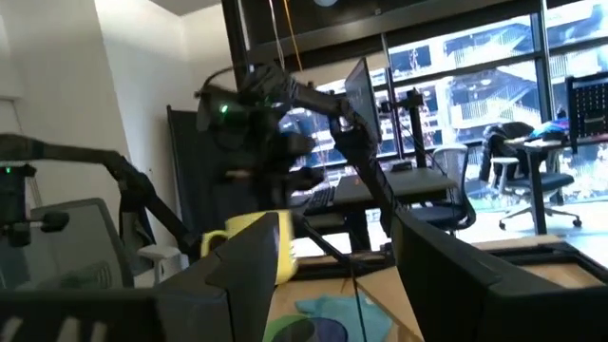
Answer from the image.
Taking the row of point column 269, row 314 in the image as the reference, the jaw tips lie above it.
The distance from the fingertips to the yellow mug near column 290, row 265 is 26 cm.
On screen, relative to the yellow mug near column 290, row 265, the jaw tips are higher.
